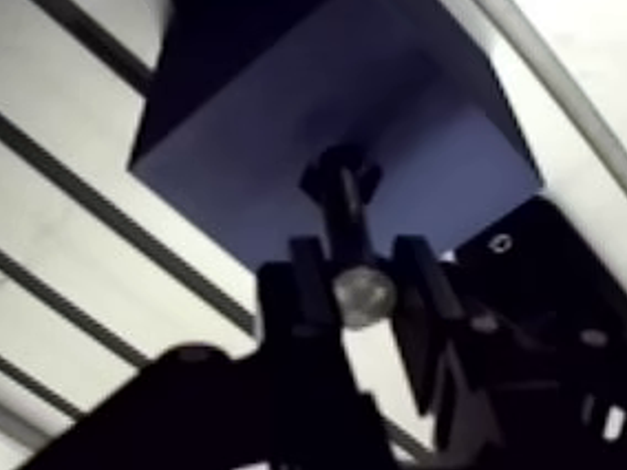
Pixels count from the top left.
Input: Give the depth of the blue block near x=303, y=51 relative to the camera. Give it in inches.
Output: 7.3 inches.
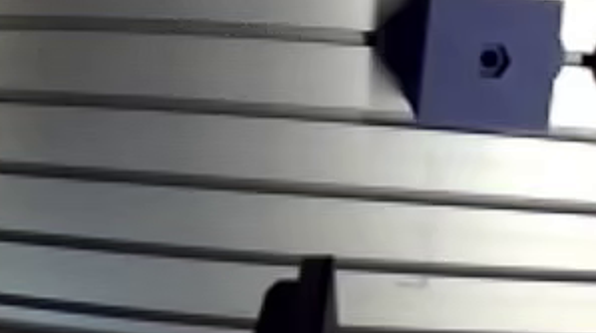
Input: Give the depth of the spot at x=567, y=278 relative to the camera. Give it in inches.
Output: 20.0 inches.
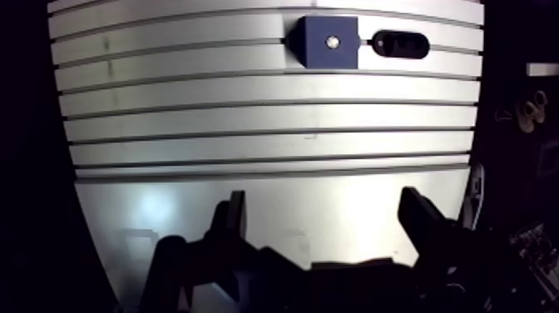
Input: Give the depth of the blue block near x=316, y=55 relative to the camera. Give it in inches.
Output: 16.4 inches.
